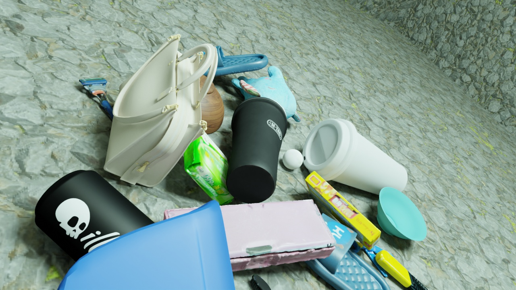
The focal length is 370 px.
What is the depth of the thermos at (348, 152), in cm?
78.2
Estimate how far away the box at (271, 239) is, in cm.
50.5
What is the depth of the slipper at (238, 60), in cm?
81.6
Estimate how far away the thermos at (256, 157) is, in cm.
62.3
